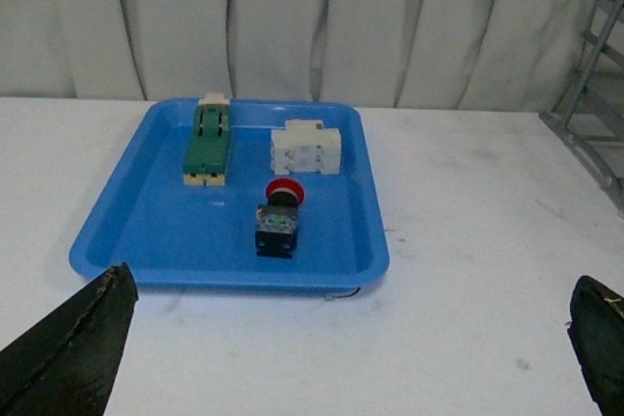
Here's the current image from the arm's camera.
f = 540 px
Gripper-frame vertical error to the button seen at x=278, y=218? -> 218mm down
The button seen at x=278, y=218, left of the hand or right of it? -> left
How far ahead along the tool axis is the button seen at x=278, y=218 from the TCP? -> approximately 313mm
